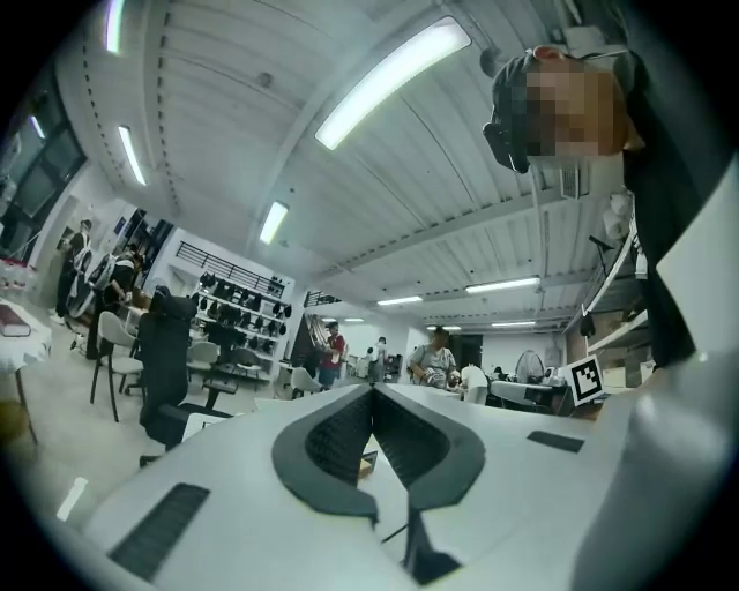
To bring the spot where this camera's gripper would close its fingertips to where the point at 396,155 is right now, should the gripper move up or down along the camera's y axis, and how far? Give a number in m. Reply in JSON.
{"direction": "up", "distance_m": 1.527}

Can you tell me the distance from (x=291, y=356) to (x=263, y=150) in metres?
5.971

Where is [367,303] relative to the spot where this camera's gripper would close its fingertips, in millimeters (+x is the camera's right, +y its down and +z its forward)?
(-92, 92, 4995)

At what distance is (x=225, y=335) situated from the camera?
264.5 cm

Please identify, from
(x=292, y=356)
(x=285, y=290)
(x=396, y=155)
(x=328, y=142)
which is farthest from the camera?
(x=292, y=356)

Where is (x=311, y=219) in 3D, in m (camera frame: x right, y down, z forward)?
(-0.989, -1.306, 2.688)

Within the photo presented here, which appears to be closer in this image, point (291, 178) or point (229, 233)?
point (291, 178)

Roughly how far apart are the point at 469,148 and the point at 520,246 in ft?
5.691

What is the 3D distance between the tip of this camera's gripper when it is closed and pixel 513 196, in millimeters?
2444

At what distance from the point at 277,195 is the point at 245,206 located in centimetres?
78.5

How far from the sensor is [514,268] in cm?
258.9

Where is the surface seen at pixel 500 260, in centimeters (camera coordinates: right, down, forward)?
(219.9, -64.2, 253.4)

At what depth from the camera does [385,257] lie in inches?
117.98

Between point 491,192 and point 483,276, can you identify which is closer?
point 491,192

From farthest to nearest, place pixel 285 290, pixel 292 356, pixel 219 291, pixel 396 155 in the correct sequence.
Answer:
pixel 292 356 > pixel 285 290 > pixel 219 291 > pixel 396 155

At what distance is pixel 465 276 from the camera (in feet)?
10.672

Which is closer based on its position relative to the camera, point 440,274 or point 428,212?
point 428,212

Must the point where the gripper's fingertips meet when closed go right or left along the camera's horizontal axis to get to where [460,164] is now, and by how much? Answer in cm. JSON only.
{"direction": "right", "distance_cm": 89.3}

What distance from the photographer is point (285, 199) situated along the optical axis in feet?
7.554

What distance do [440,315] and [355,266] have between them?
127.63 inches

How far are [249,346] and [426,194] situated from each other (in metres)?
4.106

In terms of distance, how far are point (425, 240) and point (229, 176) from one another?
310.4cm

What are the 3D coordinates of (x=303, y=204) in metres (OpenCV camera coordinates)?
(-1.031, -1.428, 2.392)

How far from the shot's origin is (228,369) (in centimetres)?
258.2

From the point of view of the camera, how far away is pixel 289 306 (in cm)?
391.2

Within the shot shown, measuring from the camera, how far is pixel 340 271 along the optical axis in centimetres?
400.8

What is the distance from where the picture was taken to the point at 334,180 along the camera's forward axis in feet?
6.348
